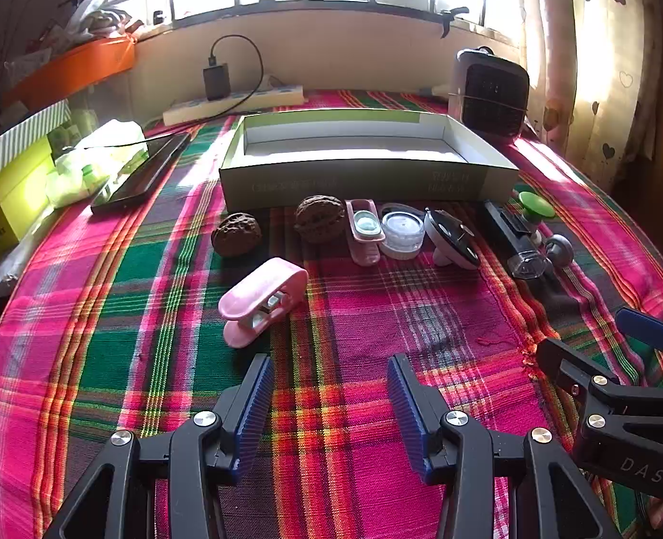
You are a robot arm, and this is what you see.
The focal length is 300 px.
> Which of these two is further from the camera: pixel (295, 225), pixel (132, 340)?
Pixel (295, 225).
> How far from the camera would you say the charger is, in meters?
0.411 metres.
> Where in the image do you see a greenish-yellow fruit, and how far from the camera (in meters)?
Not in this picture.
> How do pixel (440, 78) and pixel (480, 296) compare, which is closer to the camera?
Pixel (480, 296).
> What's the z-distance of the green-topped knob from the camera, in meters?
0.174 metres.
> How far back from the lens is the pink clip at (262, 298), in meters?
0.121 metres.
